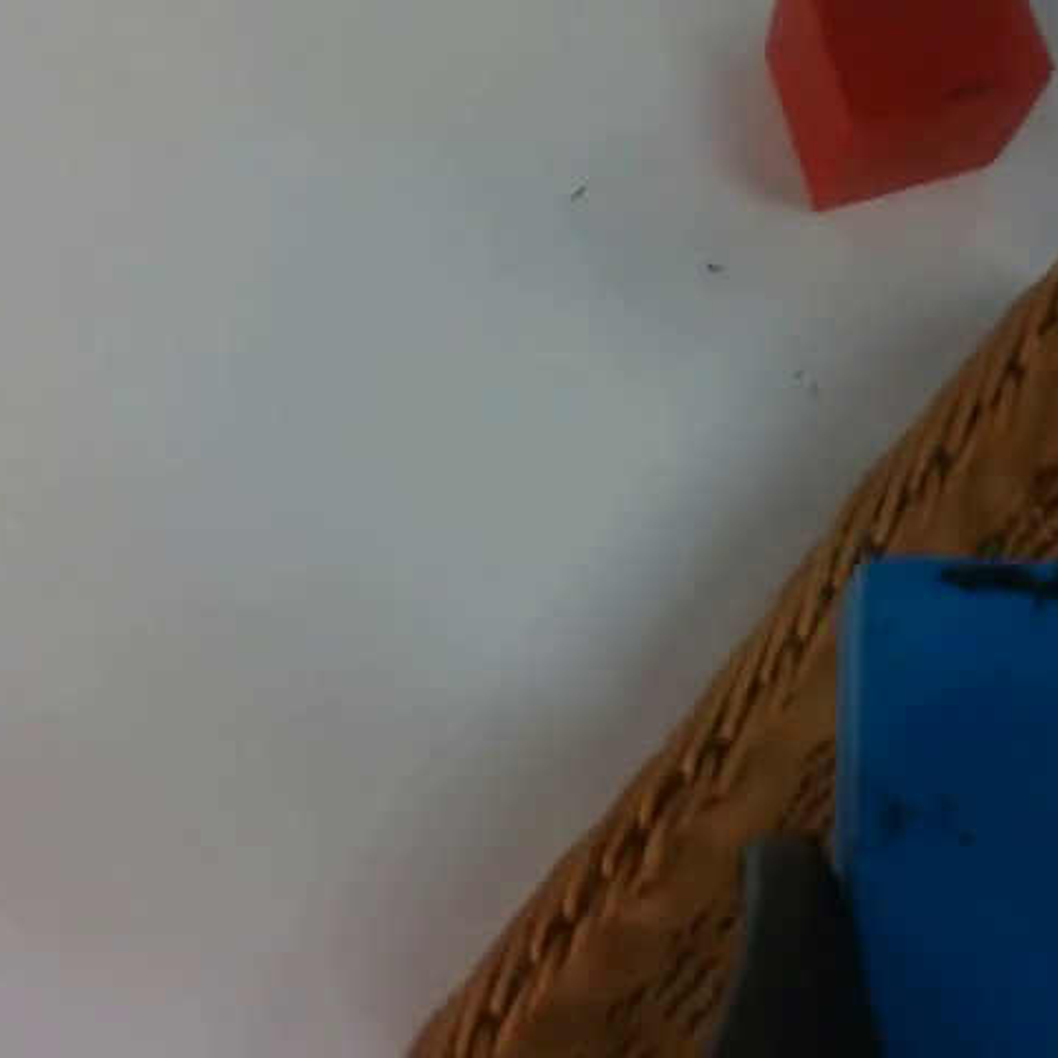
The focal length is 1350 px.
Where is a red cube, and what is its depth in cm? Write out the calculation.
Pixel: (904, 93)
Endpoints: (785, 109), (1044, 44)
Size in pixels = √((1044 − 785)² + (109 − 44)²) = 267 px
True size ≈ 6.5 cm
Depth = focal length × true size / size in pixels = 1350 × 6.5 / 267 = 32.9 cm
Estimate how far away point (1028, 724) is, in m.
0.101
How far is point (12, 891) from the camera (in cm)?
32.8
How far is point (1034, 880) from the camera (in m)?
0.098
